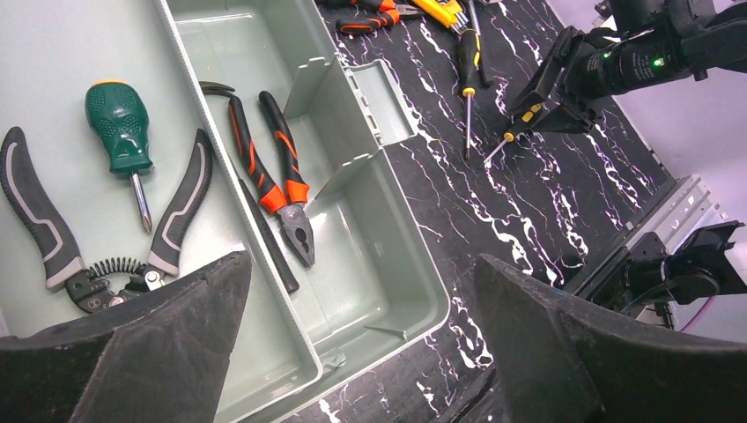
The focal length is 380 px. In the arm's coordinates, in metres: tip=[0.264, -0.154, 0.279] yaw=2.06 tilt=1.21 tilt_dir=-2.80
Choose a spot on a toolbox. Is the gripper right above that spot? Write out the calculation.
Toolbox: at (320, 332)
Going straight down, the gripper lands at: (270, 304)
Offset right in the image ≈ 0.050 m
Offset up in the image ≈ -0.027 m
Image right, in the arm's axes = (cos(yaw), sin(yaw)) = (cos(2.06), sin(2.06)) = (-0.470, 0.883)
Image up, in the arm's axes = (-sin(yaw), cos(yaw)) = (-0.883, -0.470)
Move = offset right × image right + offset up × image up = 0.050 × (-0.470, 0.883) + (-0.027) × (-0.883, -0.470) = (0.000, 0.057) m
New position = tip + move = (0.264, -0.154) + (0.000, 0.057) = (0.264, -0.097) m
Distance to move = √(0.000² + 0.057²) = 0.057 m
Lined up (within 0.02 m)? 0.057 ≥ 0.02, so no
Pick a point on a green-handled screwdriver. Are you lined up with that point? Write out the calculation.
Green-handled screwdriver: at (115, 107)
Going straight down, the gripper lands at: (270, 304)
Offset right in the image ≈ -0.124 m
Offset up in the image ≈ 0.107 m
Image right, in the arm's axes = (cos(yaw), sin(yaw)) = (cos(2.06), sin(2.06)) = (-0.470, 0.883)
Image up, in the arm's axes = (-sin(yaw), cos(yaw)) = (-0.883, -0.470)
Move = offset right × image right + offset up × image up = -0.124 × (-0.470, 0.883) + 0.107 × (-0.883, -0.470) = (-0.036, -0.160) m
New position = tip + move = (0.264, -0.154) + (-0.036, -0.160) = (0.228, -0.314) m
Distance to move = √((-0.036)² + (-0.160)²) = 0.164 m
Lined up (within 0.02 m)? 0.164 ≥ 0.02, so no
